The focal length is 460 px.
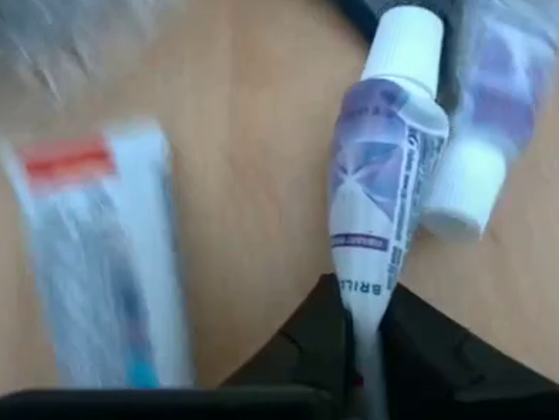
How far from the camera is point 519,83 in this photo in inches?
4.32

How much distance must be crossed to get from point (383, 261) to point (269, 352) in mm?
33

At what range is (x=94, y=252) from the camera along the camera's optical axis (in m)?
0.099

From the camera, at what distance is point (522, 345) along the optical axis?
11.3 cm

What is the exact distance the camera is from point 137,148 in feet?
0.375

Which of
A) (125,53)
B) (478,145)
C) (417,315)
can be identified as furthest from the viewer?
(125,53)

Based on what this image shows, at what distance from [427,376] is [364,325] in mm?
25

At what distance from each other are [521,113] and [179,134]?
8.7 cm

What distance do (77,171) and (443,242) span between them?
0.092 meters

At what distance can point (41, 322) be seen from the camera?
113mm

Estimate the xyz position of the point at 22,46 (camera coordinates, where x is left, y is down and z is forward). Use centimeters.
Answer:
(6.6, -4.2, 12.2)

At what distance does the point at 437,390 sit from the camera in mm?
59

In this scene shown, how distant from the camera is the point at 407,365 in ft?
0.234

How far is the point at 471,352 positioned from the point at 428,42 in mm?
69

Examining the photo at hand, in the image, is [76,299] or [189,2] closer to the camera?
[76,299]

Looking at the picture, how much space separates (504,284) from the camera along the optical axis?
4.59 inches

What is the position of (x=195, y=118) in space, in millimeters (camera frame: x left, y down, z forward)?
(22, -24, 125)

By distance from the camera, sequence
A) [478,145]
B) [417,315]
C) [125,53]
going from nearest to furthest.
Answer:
1. [417,315]
2. [478,145]
3. [125,53]

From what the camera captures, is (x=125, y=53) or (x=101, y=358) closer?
(x=101, y=358)

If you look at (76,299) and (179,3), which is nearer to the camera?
(76,299)

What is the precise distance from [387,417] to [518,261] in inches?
2.38

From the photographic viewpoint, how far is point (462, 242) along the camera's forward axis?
0.368 ft

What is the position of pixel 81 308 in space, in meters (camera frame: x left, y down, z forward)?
(0.040, 0.020, 0.095)
